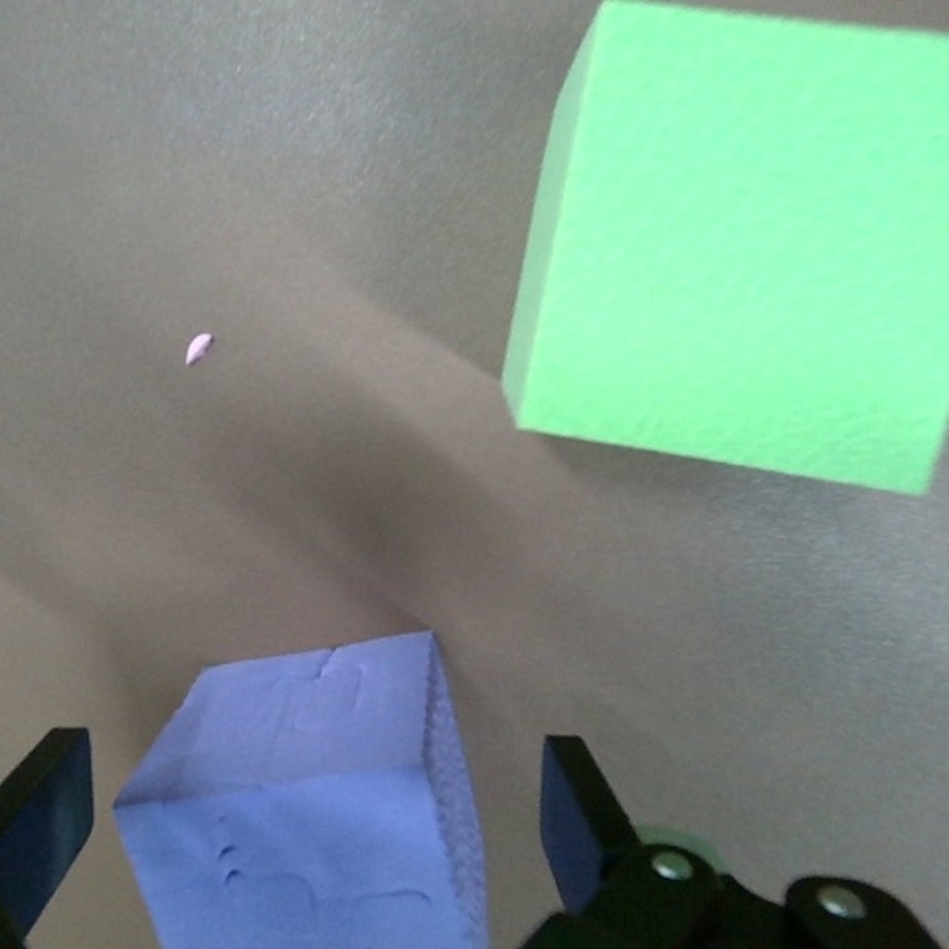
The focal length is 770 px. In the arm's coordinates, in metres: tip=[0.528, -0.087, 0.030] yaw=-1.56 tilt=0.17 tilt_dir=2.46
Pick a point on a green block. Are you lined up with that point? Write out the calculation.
Green block: pixel (758, 271)
Going straight down, the gripper lands at: (317, 772)
Offset right in the picture: about 0.073 m
Offset up in the picture: about 0.101 m
Picture right, in the arm's axes = (cos(yaw), sin(yaw)) = (cos(-1.56), sin(-1.56)) = (0.011, -1.000)
Picture up, in the arm's axes = (-sin(yaw), cos(yaw)) = (1.000, 0.011)
Move = offset right * picture right + offset up * picture up = 0.073 * (0.011, -1.000) + 0.101 * (1.000, 0.011) = (0.102, -0.072) m
New position = tip + move = (0.528, -0.087) + (0.102, -0.072) = (0.630, -0.159) m
Distance to move = sqrt(0.102^2 + (-0.072)^2) = 0.125 m
Lined up (within 0.02 m)? 0.125 >= 0.02, so no
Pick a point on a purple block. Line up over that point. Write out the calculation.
Purple block: pixel (295, 811)
Going straight down, the gripper lands at: (317, 772)
Offset right in the picture: about 0.000 m
Offset up in the picture: about 0.006 m (measured in the arm's xy plane; from this camera angle, the point appears below the landing spot)
Picture right, in the arm's axes = (cos(yaw), sin(yaw)) = (cos(-1.56), sin(-1.56)) = (0.011, -1.000)
Picture up, in the arm's axes = (-sin(yaw), cos(yaw)) = (1.000, 0.011)
Move = offset right * picture right + offset up * picture up = 0.000 * (0.011, -1.000) + 0.006 * (1.000, 0.011) = (0.006, 0.000) m
New position = tip + move = (0.528, -0.087) + (0.006, 0.000) = (0.534, -0.087) m
Distance to move = sqrt(0.006^2 + 0.000^2) = 0.006 m
Already lined up (within 0.02 m)? 0.006 < 0.02, so yes
